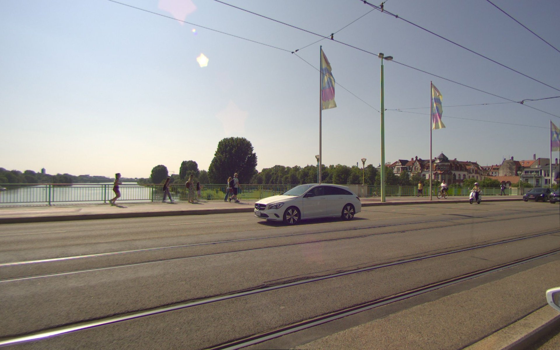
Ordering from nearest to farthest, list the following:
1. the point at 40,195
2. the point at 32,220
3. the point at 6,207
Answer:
the point at 32,220 < the point at 6,207 < the point at 40,195

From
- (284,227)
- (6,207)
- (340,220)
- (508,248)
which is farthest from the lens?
(6,207)

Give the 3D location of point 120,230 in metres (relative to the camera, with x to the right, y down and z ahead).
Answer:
(-4.89, 1.54, 8.68)

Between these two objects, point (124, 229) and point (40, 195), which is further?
point (40, 195)

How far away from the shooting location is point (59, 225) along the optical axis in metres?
9.59

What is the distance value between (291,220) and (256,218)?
1559 millimetres

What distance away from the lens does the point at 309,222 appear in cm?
928

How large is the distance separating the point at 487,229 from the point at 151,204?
14.3m

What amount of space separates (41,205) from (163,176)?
586 centimetres

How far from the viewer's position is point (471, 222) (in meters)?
9.85

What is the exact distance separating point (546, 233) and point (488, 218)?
3.45 meters

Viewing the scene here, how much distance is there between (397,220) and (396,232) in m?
2.60

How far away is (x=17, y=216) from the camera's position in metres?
10.7

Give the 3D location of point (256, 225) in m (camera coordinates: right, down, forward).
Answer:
(-0.84, 1.53, 9.45)

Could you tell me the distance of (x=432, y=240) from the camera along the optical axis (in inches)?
269

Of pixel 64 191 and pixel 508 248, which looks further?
pixel 64 191

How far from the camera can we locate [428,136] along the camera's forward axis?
24829 mm

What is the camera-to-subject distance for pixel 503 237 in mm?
7382

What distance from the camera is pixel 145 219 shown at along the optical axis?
11392mm

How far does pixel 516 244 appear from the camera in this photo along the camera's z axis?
6.50 metres

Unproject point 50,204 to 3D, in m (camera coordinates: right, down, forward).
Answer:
(-11.35, 1.31, 14.08)

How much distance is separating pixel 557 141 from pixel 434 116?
26644mm

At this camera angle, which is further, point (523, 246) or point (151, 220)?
point (151, 220)
